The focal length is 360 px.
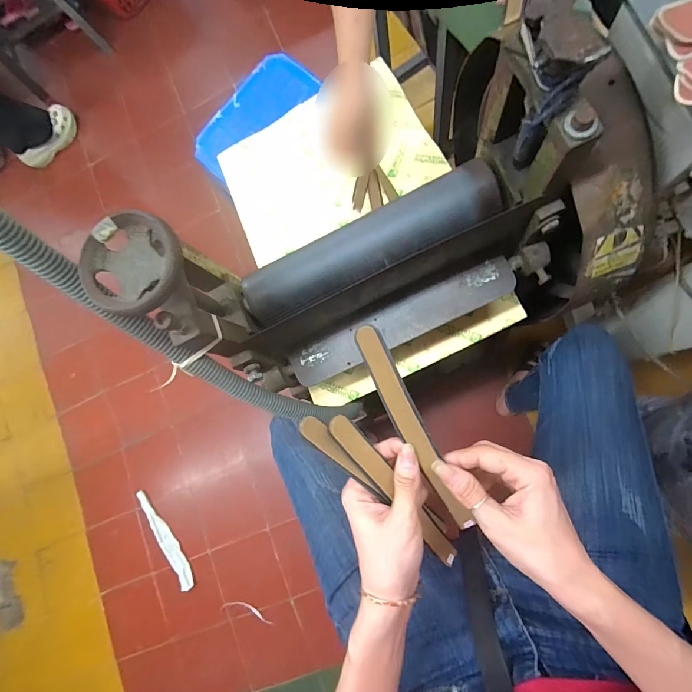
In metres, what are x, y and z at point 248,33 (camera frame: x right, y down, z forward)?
(-0.324, -1.038, 1.282)

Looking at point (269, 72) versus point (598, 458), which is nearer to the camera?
point (598, 458)

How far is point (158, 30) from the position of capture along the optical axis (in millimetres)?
1302

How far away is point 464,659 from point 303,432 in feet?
0.91

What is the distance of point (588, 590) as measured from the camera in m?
0.23

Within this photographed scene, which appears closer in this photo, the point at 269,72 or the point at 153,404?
the point at 269,72

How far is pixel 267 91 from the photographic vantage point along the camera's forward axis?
689 mm

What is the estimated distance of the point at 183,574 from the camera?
105.3 cm

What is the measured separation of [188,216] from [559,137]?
1376 mm

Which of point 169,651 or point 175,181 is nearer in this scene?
point 169,651

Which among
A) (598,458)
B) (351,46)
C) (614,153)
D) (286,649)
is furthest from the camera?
(286,649)

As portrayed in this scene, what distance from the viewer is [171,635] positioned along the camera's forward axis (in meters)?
1.06

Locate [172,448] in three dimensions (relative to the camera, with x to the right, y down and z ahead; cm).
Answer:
(-54.5, 32.7, 114.5)

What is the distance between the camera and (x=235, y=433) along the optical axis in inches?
43.54

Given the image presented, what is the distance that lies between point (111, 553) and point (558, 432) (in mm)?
1310

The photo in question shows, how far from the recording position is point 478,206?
0.39 meters

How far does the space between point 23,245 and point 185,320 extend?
0.12 m

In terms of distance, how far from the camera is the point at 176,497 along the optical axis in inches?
43.99

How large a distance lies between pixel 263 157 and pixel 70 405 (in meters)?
1.10

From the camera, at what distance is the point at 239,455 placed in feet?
3.58

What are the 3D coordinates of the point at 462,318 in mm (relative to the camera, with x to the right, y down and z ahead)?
(168, -37, 522)

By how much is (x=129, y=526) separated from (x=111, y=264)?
3.734ft

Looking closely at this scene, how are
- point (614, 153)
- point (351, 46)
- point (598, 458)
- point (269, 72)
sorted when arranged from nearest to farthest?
point (614, 153) → point (598, 458) → point (351, 46) → point (269, 72)
